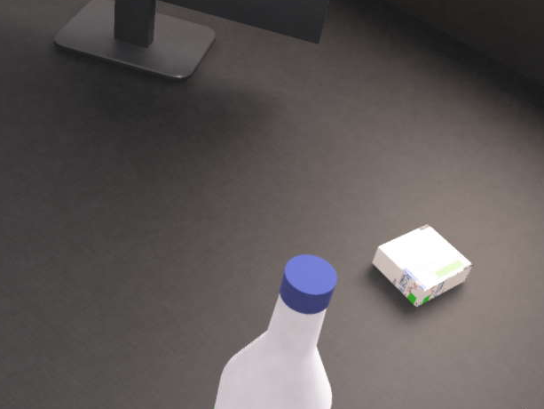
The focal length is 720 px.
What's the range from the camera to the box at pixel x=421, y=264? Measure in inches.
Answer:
32.3 inches
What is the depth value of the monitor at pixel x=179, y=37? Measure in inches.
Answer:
45.0 inches
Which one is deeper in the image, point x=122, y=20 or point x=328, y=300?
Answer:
point x=122, y=20
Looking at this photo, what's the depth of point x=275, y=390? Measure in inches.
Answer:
17.3 inches
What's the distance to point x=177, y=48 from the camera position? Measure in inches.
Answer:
44.0 inches
